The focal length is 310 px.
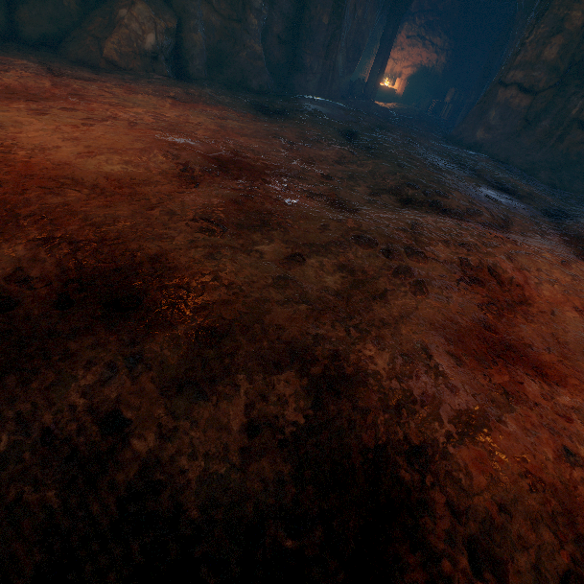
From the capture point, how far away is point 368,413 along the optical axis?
55.2 inches

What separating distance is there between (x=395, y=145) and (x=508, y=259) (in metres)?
4.14

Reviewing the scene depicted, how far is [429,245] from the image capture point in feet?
8.86

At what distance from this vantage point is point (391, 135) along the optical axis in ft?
25.3

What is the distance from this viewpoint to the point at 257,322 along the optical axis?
1647 millimetres

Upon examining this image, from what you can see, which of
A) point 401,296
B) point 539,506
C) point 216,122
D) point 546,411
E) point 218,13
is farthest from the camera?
point 218,13

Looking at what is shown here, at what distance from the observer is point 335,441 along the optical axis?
4.28 feet

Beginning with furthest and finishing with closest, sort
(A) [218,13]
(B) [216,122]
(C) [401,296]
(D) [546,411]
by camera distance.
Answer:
(A) [218,13]
(B) [216,122]
(C) [401,296]
(D) [546,411]

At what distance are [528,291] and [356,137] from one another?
493cm

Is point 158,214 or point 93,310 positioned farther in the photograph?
point 158,214

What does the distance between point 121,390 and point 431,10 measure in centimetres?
2080

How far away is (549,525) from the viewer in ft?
4.00

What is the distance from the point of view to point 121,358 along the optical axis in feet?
4.42

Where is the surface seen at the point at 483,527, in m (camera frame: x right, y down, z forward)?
(0.73, 0.90, 1.18)

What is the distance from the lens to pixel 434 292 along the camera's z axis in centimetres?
223

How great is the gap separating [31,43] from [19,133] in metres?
5.74

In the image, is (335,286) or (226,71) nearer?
(335,286)

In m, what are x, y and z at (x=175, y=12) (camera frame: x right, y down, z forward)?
(-2.72, -6.49, 7.12)

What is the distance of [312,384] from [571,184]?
9909 millimetres

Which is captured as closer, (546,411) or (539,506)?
(539,506)

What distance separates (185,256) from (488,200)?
4860 mm

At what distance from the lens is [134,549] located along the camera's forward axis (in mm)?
906

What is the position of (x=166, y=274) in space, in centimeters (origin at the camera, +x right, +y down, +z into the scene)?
(-73, -10, 178)
